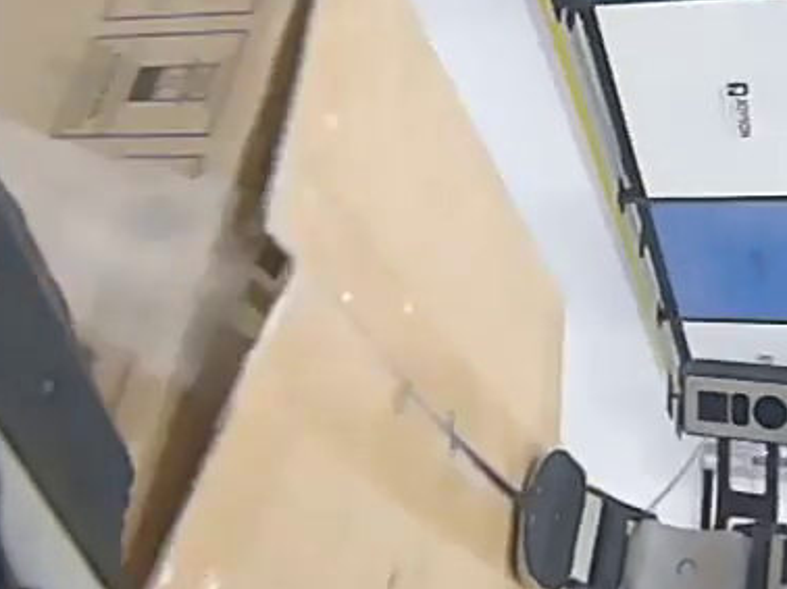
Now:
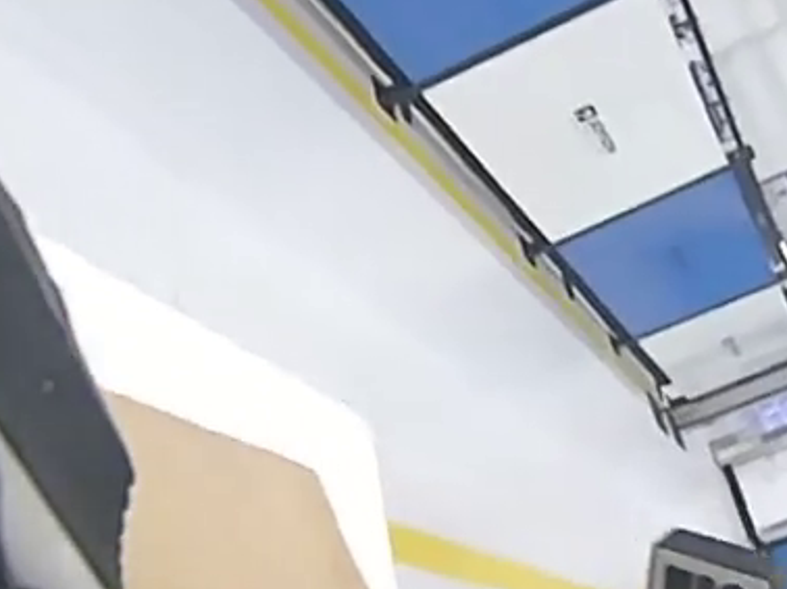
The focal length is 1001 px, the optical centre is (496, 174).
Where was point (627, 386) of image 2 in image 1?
[655, 359]
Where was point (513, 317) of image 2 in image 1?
[583, 251]
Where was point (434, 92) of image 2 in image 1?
[605, 10]
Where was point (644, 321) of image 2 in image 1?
[696, 306]
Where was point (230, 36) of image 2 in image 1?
out of view
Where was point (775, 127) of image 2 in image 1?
out of view
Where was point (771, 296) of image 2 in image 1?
out of view
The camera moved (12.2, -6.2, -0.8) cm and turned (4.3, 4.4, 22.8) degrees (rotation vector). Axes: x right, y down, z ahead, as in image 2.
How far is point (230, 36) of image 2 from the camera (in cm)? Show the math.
Same point in image 1: out of view, so can't triangulate
Estimated depth ≈ 264.3 cm
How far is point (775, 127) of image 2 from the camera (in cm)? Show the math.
Same point in image 1: out of view, so can't triangulate
Estimated depth ≈ 610.5 cm
